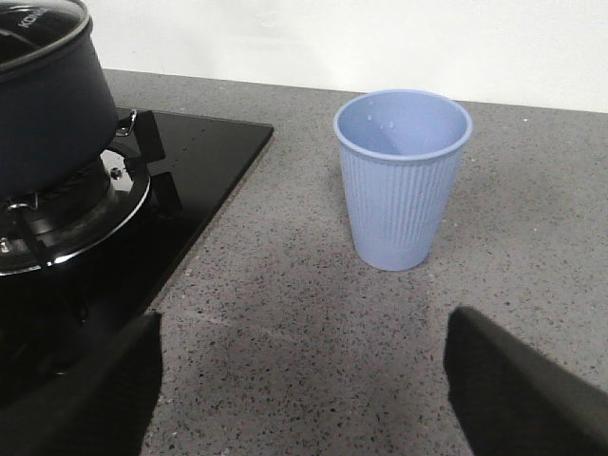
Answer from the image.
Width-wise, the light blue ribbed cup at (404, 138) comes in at 7 centimeters.
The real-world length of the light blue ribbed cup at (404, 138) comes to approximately 12 centimeters.
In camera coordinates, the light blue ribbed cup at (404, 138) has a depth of 32 centimeters.
